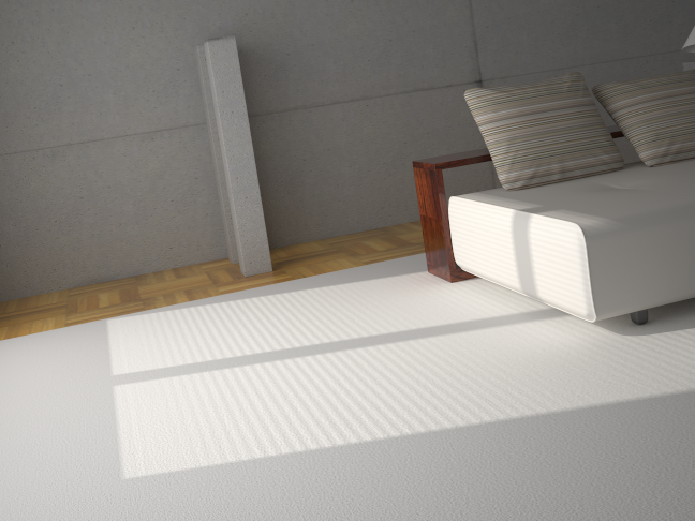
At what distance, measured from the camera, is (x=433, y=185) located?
5584mm

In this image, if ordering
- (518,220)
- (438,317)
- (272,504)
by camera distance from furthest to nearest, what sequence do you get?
1. (438,317)
2. (518,220)
3. (272,504)

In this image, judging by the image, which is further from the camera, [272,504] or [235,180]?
[235,180]

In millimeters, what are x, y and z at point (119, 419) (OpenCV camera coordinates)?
(-962, 668, 4134)

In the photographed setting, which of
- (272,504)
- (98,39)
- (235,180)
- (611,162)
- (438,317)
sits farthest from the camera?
(98,39)

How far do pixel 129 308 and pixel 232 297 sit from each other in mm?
717

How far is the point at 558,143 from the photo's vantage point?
5.36 m

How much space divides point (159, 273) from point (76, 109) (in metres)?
1.40

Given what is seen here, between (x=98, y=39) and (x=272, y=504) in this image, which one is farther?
(x=98, y=39)

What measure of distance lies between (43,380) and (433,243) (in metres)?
2.34

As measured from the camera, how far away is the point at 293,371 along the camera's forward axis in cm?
441

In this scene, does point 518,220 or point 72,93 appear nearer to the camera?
point 518,220

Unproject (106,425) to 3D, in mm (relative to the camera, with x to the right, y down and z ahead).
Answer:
(-1005, 682, 4090)

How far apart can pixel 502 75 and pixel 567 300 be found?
4.23 meters

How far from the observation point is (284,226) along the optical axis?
7.77 m

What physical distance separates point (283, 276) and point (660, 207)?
10.0 ft

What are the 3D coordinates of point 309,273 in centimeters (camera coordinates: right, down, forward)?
(-26, 9, 655)

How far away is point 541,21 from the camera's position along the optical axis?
8.10 m

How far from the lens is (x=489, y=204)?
16.3 feet

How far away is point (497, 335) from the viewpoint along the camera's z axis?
447 centimetres

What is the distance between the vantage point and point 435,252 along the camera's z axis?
579 cm

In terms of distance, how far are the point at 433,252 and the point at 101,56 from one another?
3158 millimetres

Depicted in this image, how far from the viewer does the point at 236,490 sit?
3.23 metres
